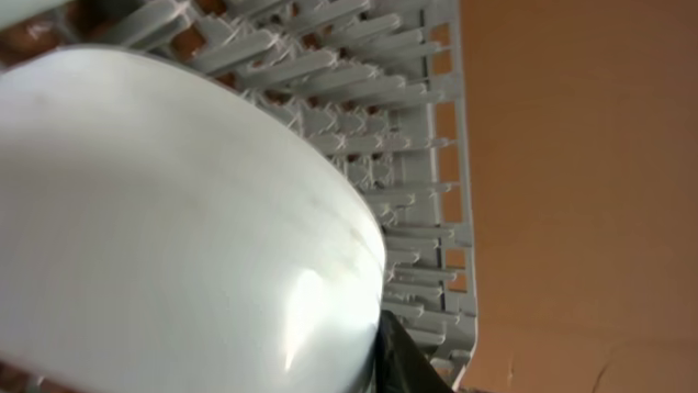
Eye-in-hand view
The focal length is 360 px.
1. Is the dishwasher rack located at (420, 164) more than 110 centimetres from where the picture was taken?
No
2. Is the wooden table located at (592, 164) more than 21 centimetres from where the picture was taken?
Yes
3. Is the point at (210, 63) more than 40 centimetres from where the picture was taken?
No
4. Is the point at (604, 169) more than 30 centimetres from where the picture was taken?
Yes
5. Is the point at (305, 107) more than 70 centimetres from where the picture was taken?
No
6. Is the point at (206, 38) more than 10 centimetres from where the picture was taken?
Yes
